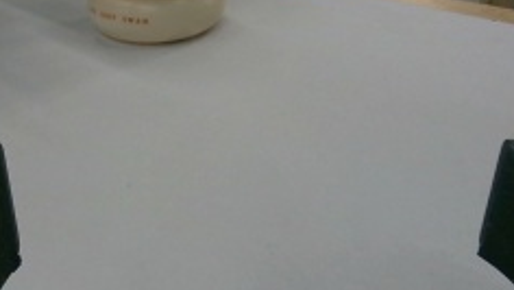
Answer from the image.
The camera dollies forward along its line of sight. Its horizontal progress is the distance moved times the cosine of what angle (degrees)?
Approximately 35 deg.
